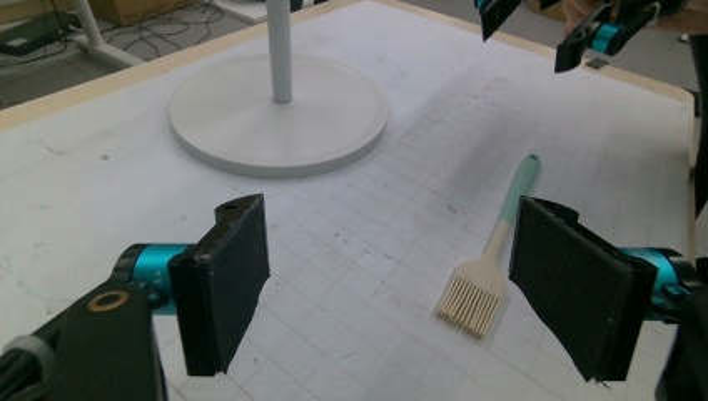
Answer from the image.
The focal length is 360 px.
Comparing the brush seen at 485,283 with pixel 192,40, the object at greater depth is pixel 192,40.
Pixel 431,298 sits 9.0 in from the camera.
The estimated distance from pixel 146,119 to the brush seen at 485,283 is 12.7 in.
